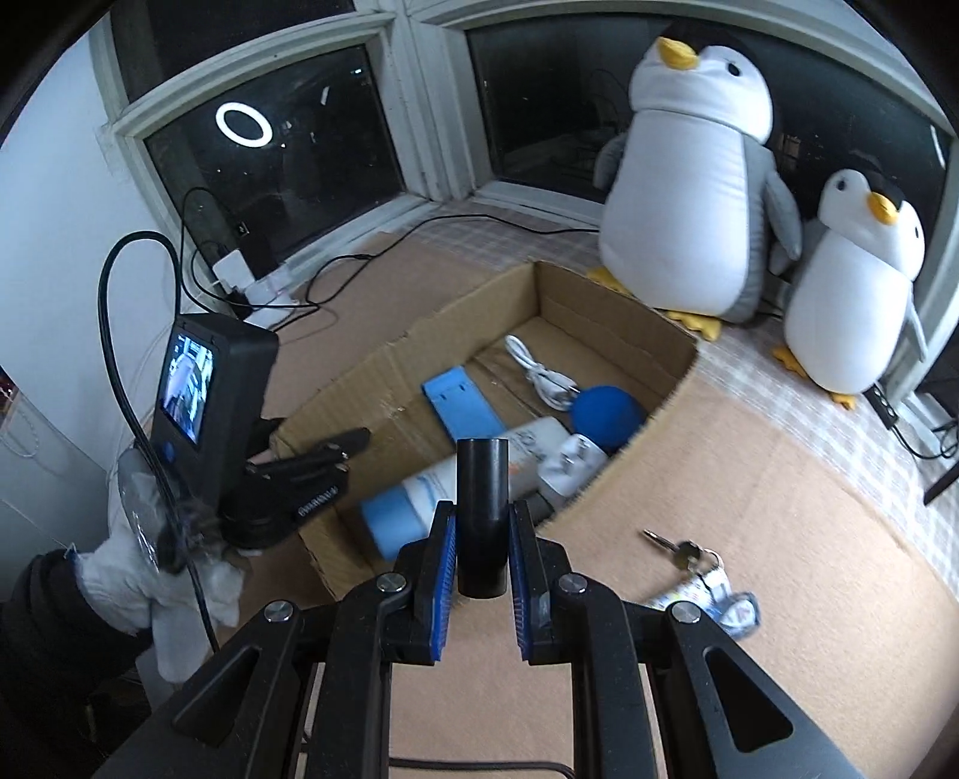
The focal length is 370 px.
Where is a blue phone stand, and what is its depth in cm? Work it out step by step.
Location: (462, 405)
Edges: (440, 421), (483, 396)
Size in pixels = sqrt((483 - 440)**2 + (421 - 396)**2) = 50 px
Real size ~ 3.9 cm
Depth = focal length * real size / size in pixels = 370 * 3.9 / 50 = 28.9 cm
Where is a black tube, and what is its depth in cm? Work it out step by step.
Location: (482, 510)
Edges: (456, 518), (508, 518)
Size in pixels = 508 - 456 = 52 px
Real size ~ 1.7 cm
Depth = focal length * real size / size in pixels = 370 * 1.7 / 52 = 12.1 cm
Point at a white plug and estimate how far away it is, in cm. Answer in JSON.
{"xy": [569, 465], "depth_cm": 19.5}
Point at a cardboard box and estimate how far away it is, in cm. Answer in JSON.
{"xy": [611, 311], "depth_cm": 26.6}
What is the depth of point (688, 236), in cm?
24.5
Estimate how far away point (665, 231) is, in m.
0.257
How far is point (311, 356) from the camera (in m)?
0.368
